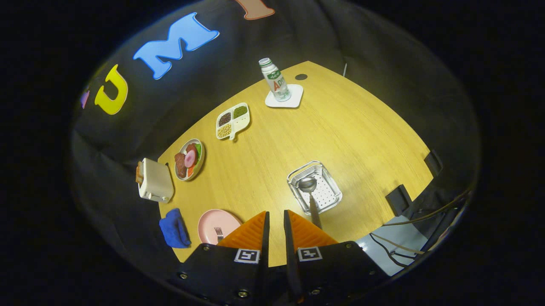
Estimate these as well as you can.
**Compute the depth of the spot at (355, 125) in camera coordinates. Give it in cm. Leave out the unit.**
37

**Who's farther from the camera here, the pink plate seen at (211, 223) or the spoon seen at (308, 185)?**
pink plate

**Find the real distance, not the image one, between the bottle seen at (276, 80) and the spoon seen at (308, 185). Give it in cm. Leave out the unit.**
39

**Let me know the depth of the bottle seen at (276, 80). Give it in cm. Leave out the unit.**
40

